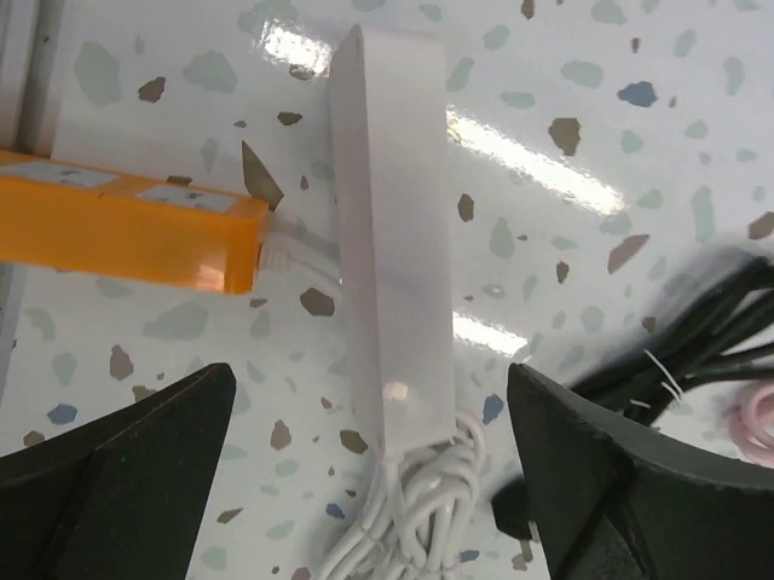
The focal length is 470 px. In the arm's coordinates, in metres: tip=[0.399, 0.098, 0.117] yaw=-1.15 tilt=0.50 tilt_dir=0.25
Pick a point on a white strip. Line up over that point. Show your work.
White strip: pixel (387, 242)
Where the gripper would land: (364, 331)
Gap right in the image: about 0.009 m
Gap up in the image: about 0.033 m
Image right, in the arm's axes = (cos(yaw), sin(yaw)) = (cos(-1.15), sin(-1.15)) = (0.408, -0.913)
Image up, in the arm's axes = (-sin(yaw), cos(yaw)) = (0.913, 0.408)
Move = gap right * image right + gap up * image up = 0.009 * (0.408, -0.913) + 0.033 * (0.913, 0.408) = (0.034, 0.005) m
Goal = tip + move = (0.399, 0.098) + (0.034, 0.005) = (0.433, 0.103) m
Distance to move = sqrt(0.034^2 + 0.005^2) = 0.034 m
Lined up before moving (within 0.02 m)? 0.034 >= 0.02, so no
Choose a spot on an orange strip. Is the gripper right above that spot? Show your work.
Orange strip: pixel (133, 230)
Where the gripper would land: (364, 331)
Gap right in the image: about -0.084 m
Gap up in the image: about 0.034 m
Image right, in the arm's axes = (cos(yaw), sin(yaw)) = (cos(-1.15), sin(-1.15)) = (0.408, -0.913)
Image up, in the arm's axes = (-sin(yaw), cos(yaw)) = (0.913, 0.408)
Move = gap right * image right + gap up * image up = -0.084 * (0.408, -0.913) + 0.034 * (0.913, 0.408) = (-0.003, 0.091) m
Goal = tip + move = (0.399, 0.098) + (-0.003, 0.091) = (0.396, 0.189) m
Distance to move = sqrt((-0.003)^2 + 0.091^2) = 0.091 m
Lined up (within 0.02 m)? 0.091 >= 0.02, so no
